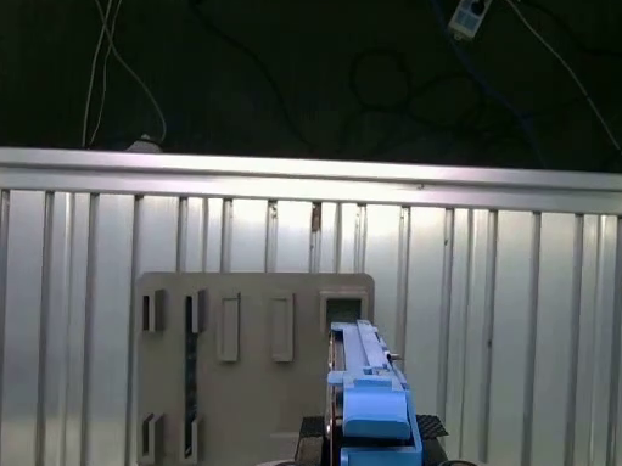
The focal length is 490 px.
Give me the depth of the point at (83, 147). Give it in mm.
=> 1316 mm.
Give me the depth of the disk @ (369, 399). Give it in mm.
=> 133 mm.
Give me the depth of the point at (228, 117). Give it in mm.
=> 1297 mm.
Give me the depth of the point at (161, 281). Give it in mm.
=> 427 mm.
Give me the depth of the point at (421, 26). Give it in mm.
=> 1276 mm.
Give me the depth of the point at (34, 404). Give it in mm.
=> 436 mm.
